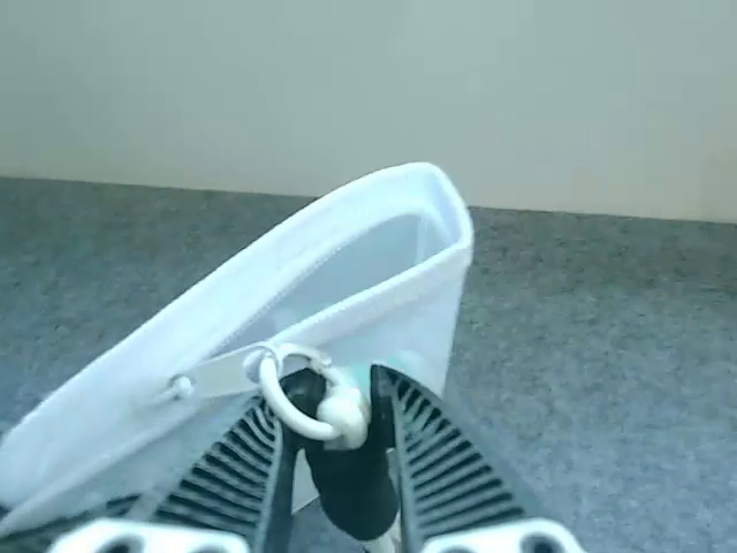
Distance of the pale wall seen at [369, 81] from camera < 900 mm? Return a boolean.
True

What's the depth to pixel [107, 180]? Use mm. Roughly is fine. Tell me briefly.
560 mm from the camera.

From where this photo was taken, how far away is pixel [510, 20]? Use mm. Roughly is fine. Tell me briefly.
Close to 420 mm.

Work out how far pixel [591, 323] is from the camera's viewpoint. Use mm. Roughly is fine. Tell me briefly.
Its depth is about 403 mm.

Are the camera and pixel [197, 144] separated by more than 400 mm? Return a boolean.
True

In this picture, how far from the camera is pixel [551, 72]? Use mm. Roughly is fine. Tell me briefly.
443 mm from the camera.

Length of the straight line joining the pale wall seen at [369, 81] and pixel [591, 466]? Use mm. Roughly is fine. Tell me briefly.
356 mm

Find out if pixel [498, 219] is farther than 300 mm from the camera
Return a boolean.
True

